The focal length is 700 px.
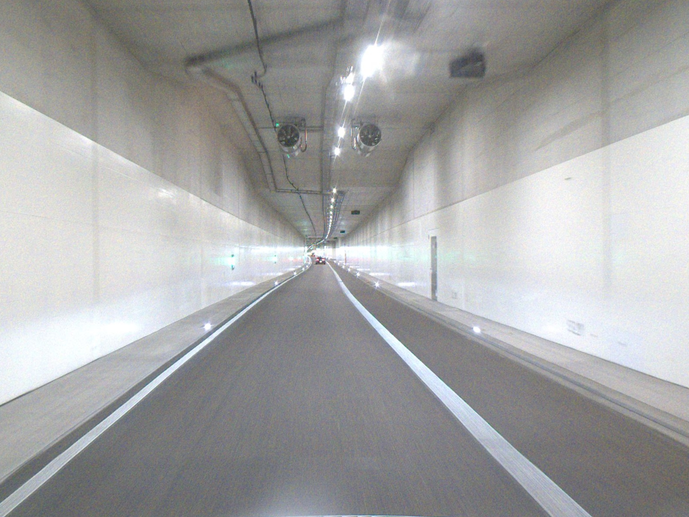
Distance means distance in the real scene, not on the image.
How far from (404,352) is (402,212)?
922 inches

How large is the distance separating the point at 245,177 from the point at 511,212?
19788 millimetres

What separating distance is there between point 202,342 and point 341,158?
20334 mm

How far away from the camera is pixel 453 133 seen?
848 inches

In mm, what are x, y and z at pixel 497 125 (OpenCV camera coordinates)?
(3542, -2956, 16482)

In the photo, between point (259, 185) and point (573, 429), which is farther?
point (259, 185)

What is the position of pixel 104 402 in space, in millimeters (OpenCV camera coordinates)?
(-2568, 1467, 7462)

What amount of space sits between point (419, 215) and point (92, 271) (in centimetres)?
2033

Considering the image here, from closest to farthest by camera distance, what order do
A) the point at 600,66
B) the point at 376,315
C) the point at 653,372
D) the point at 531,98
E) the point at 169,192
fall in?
the point at 653,372, the point at 600,66, the point at 531,98, the point at 169,192, the point at 376,315

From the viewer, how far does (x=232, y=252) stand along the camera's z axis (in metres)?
27.1

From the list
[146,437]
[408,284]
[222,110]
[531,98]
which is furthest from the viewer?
[408,284]

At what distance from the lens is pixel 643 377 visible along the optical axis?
8679 millimetres

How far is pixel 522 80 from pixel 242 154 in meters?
18.6

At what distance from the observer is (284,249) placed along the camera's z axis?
62.4m

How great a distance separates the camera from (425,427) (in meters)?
6.44

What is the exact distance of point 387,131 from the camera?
1059 inches

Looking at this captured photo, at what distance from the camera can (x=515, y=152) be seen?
1503cm

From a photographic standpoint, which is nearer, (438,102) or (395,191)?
(438,102)

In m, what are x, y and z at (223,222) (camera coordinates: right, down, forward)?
(-4.26, -1.20, 24.64)

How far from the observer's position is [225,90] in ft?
55.5

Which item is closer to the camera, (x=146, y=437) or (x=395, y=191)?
(x=146, y=437)

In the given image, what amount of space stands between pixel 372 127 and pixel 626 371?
15.3 m

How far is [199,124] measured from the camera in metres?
20.1
